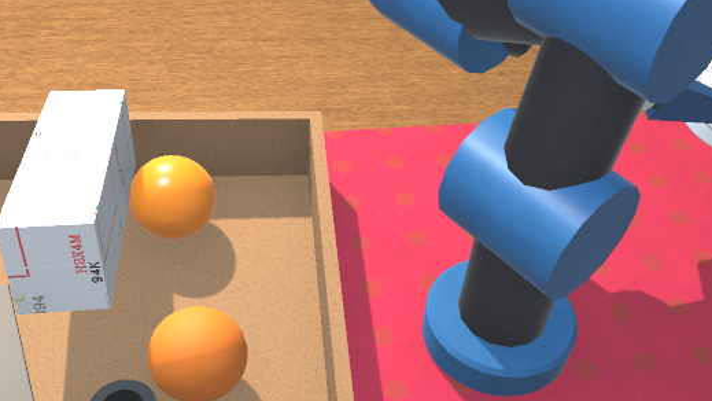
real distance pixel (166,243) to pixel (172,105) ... 131cm
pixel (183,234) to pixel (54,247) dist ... 18cm
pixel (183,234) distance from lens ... 73cm
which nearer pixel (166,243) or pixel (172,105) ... pixel (166,243)
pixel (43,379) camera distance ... 65cm
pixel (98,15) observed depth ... 227cm
